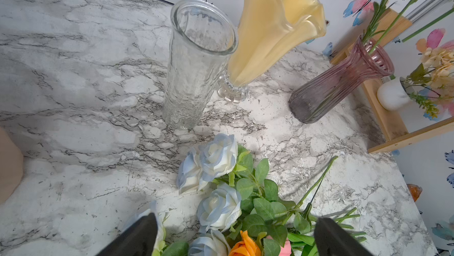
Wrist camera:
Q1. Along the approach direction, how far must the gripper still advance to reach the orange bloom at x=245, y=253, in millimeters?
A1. 61 millimeters

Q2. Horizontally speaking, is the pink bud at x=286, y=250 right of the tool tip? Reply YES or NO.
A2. YES

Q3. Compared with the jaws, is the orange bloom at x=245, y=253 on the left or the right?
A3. Right

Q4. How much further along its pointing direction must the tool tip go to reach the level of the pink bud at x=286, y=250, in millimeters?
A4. 83 millimeters

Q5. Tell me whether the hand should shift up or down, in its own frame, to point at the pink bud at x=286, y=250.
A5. Down

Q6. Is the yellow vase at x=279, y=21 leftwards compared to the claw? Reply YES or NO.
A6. NO

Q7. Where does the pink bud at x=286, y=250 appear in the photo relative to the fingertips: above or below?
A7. Below

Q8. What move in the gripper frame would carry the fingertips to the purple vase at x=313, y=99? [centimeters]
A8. Right: 19 centimeters; down: 4 centimeters; forward: 34 centimeters

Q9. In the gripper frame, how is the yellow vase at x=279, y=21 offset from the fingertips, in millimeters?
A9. Right: 57 millimeters; up: 102 millimeters; forward: 189 millimeters

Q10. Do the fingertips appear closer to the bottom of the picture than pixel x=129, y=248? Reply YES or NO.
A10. NO

